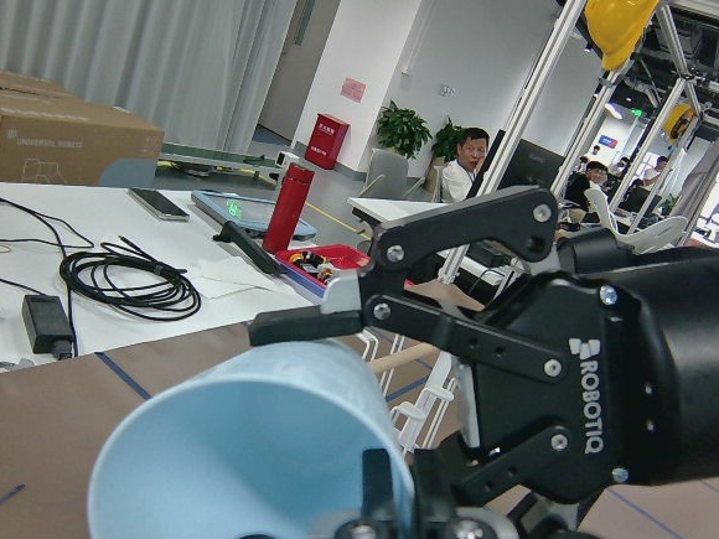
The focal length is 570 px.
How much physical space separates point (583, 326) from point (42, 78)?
3815mm

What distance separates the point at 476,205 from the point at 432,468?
0.081 meters

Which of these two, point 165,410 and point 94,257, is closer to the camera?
point 165,410

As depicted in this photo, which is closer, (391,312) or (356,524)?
(356,524)

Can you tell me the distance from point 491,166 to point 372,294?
1.200m

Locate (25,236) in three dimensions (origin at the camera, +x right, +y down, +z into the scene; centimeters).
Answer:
(-59.0, -5.9, 102.0)

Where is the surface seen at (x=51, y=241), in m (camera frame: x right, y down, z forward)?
(-0.552, -0.051, 1.035)

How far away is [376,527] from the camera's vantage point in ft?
0.370

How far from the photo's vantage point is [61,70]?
11.080 feet

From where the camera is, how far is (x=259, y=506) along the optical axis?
20.0cm

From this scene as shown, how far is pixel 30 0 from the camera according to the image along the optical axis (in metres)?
3.091

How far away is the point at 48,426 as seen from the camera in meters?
0.545

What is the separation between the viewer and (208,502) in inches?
7.35

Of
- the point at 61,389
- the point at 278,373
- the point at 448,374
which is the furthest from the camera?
the point at 448,374

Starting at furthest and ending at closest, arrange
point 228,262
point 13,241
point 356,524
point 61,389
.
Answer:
point 228,262, point 13,241, point 61,389, point 356,524

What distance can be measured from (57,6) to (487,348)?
3.783 metres

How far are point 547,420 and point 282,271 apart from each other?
3.626 feet

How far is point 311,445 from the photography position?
0.220m

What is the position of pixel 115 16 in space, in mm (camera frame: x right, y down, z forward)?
(-1463, -1520, 3483)

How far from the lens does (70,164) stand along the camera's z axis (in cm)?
277.6

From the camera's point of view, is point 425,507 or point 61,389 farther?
point 61,389

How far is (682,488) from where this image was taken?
0.917 meters

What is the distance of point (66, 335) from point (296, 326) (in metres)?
0.685
